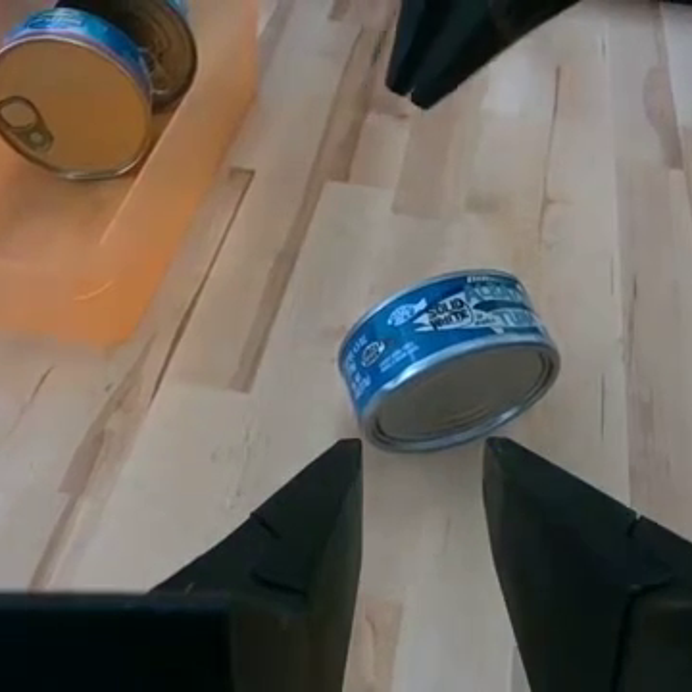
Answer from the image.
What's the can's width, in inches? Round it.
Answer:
3in.
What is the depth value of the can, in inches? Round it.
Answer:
8in.
